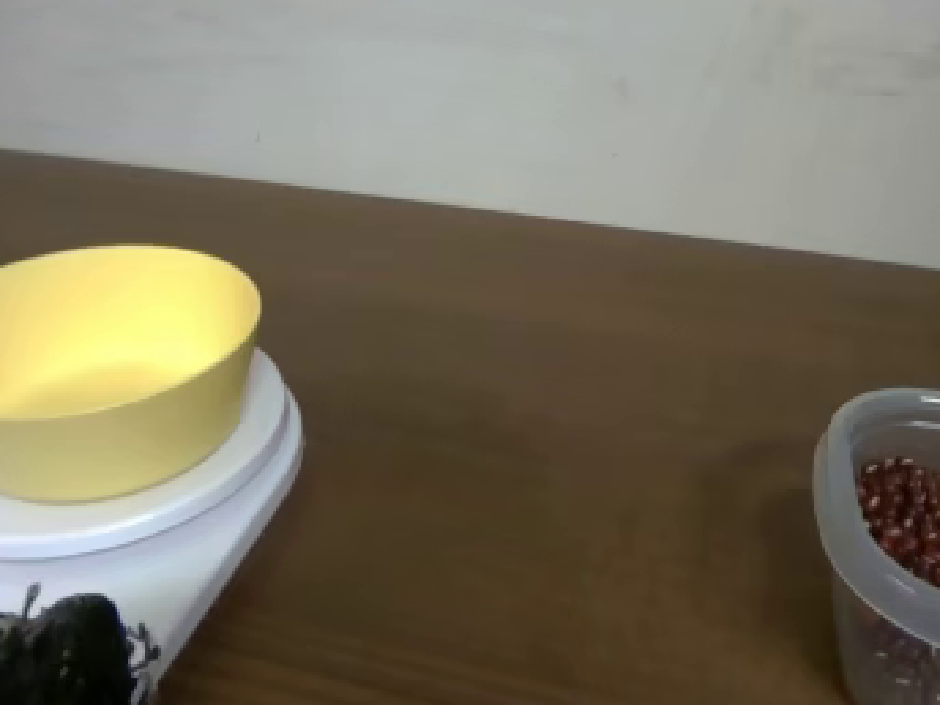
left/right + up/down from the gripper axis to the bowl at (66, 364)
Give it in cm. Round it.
20 centimeters left, then 9 centimeters down
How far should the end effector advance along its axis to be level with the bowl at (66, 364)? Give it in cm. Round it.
25 centimeters
